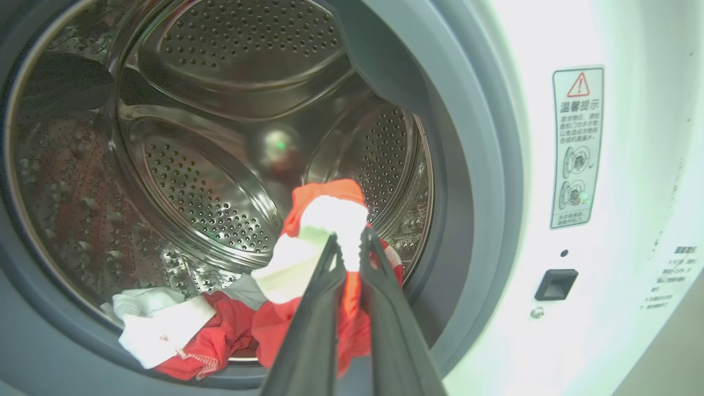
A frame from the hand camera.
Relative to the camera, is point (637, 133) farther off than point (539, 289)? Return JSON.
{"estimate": false}
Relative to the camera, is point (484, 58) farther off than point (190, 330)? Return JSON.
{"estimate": false}
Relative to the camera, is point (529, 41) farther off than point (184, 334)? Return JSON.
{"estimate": false}
